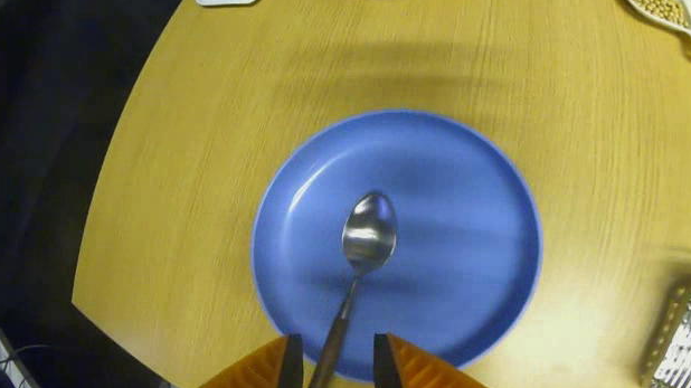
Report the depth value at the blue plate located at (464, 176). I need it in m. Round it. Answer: 0.25 metres
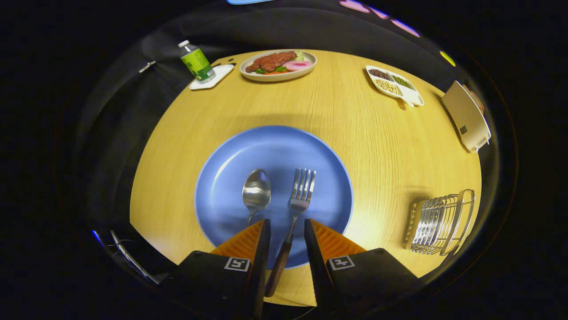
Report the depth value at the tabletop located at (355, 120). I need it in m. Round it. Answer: 0.22 metres
